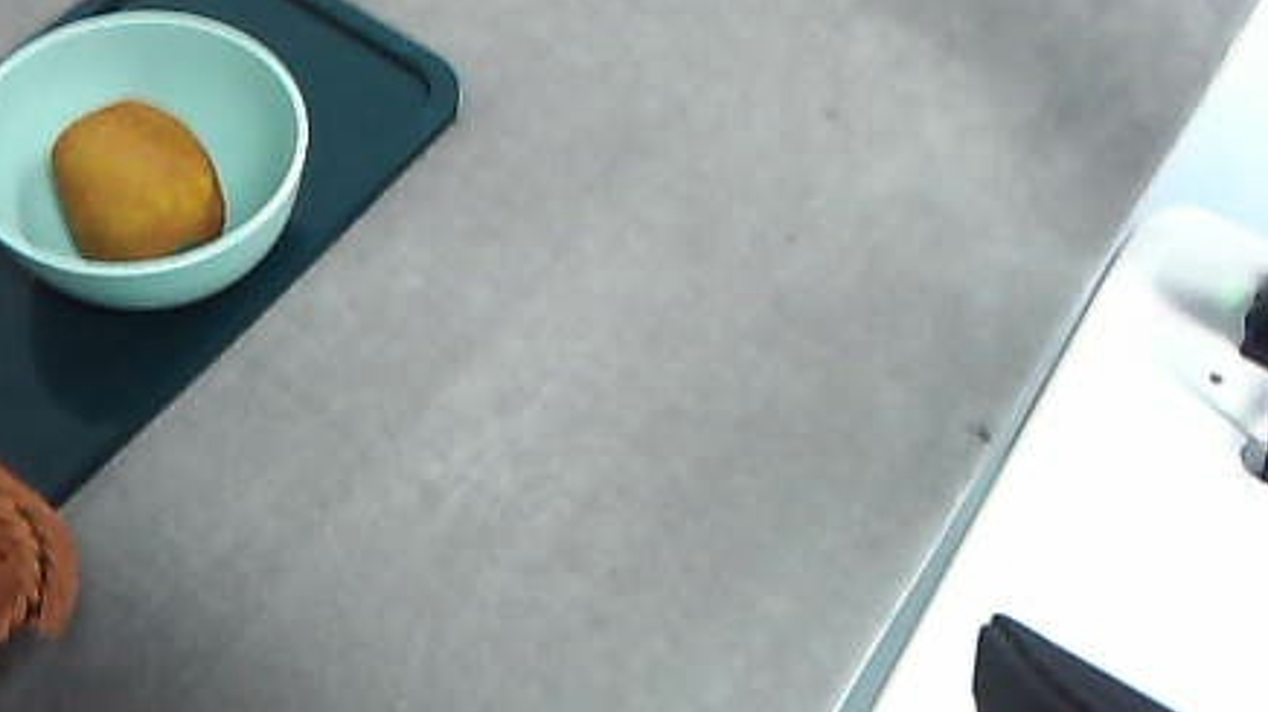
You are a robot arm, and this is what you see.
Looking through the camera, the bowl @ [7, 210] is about forty-eight centimetres away.
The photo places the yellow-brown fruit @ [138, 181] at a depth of forty-seven centimetres.
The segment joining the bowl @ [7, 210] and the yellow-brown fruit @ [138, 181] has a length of five centimetres.
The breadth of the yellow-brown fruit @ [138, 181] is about five centimetres.
